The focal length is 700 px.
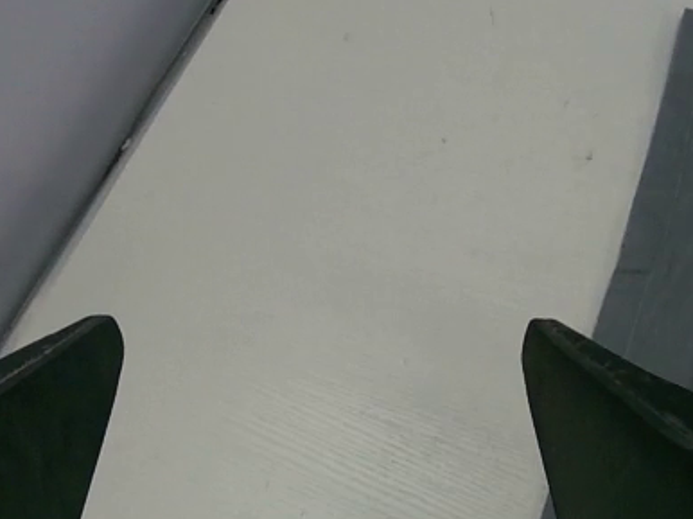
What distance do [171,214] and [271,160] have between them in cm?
7.5

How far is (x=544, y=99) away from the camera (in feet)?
1.55

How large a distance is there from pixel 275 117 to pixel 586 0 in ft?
0.80

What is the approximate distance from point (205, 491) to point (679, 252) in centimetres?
30.8

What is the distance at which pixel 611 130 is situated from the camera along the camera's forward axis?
0.46 meters

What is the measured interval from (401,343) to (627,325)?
0.429ft

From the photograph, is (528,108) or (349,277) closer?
(349,277)

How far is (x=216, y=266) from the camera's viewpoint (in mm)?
440

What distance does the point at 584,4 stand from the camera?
506mm

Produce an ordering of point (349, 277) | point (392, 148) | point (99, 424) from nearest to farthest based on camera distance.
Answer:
point (99, 424)
point (349, 277)
point (392, 148)

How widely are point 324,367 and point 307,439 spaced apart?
0.04m

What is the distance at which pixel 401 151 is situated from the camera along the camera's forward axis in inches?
18.30

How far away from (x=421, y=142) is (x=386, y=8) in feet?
0.40

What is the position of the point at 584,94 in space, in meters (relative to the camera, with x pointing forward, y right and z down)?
(0.474, 0.162, -0.112)

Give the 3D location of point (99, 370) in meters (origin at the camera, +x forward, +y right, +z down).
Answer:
(0.138, -0.048, 0.022)

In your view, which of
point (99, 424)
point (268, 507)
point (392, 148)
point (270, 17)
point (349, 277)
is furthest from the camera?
point (270, 17)

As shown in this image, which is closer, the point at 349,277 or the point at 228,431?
the point at 228,431

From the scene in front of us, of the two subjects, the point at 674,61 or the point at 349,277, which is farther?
the point at 674,61

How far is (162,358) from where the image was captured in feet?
1.37

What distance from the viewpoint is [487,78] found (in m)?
0.48

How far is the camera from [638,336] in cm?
40.0

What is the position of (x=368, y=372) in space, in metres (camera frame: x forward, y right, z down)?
(0.405, 0.013, 0.065)

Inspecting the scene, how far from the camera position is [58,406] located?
0.12 m
